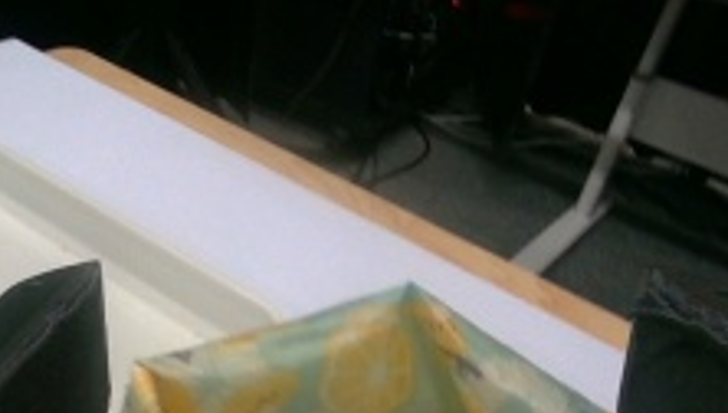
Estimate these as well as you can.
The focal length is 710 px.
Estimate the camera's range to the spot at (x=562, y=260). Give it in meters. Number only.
1.67
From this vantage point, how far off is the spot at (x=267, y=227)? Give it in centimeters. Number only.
51
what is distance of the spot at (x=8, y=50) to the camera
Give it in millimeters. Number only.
670
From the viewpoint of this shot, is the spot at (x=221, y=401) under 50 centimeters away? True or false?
true
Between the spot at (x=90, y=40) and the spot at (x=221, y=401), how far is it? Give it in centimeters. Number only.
146
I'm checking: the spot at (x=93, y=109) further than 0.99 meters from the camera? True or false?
false
